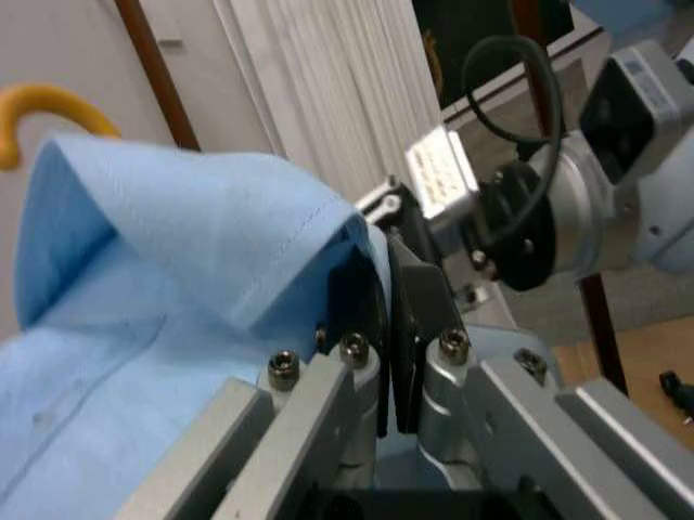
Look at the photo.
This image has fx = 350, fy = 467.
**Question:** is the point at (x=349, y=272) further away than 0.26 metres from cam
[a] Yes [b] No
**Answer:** b

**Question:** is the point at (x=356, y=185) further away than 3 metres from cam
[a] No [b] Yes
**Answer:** a

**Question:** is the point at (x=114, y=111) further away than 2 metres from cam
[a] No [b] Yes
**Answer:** a

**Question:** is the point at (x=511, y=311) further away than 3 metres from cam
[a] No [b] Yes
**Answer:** a

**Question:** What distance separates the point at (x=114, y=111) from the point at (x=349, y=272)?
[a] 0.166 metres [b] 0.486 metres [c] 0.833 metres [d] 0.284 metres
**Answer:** c

